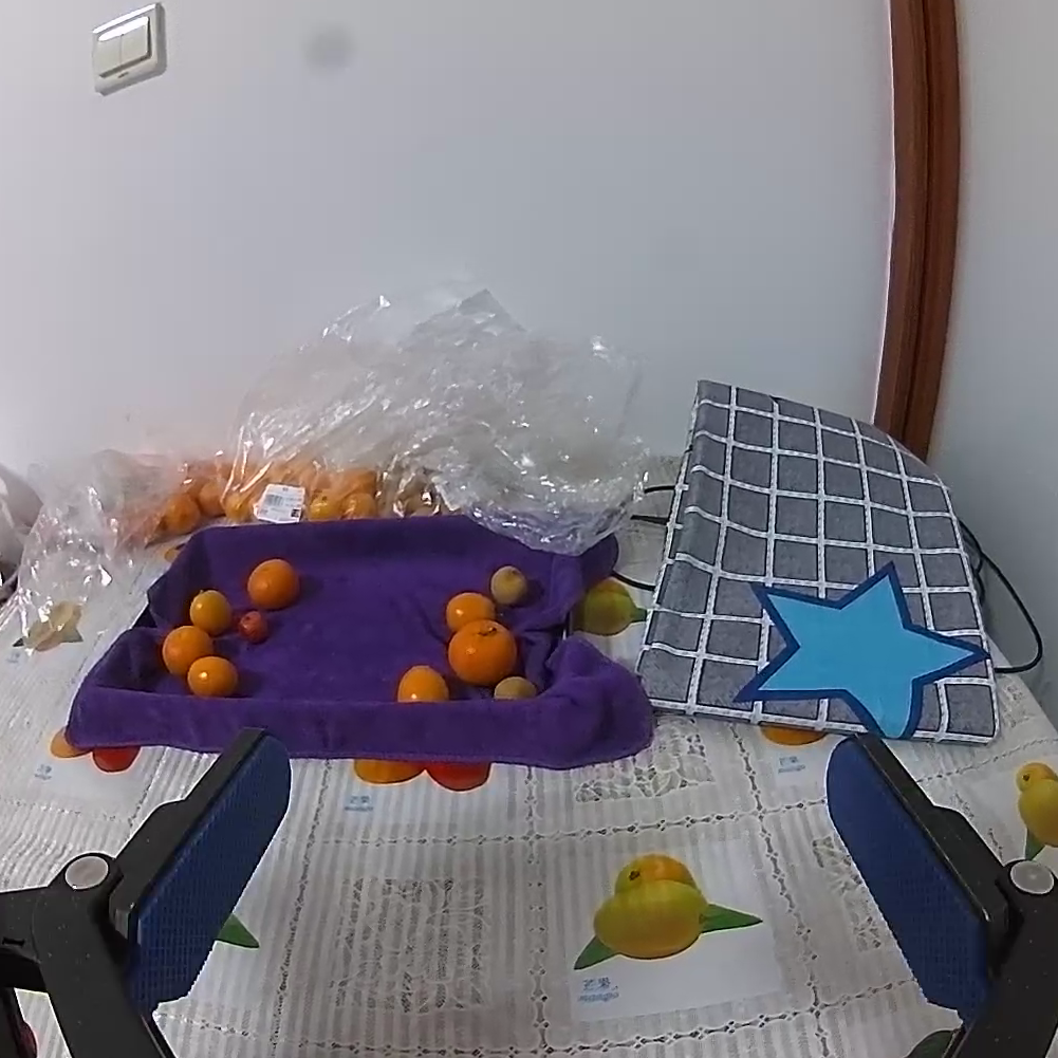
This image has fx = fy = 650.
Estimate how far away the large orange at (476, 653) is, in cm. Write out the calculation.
True span ≈ 4.2 cm
Edge pixels: (448, 653), (516, 653)
Span in the image = 516 − 448 = 68 px
Depth = focal length × true span / span in the image = 650 × 4.2 / 68 = 40.1 cm
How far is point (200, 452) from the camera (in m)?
0.667
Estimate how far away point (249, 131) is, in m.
0.489
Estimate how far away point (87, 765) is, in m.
0.341
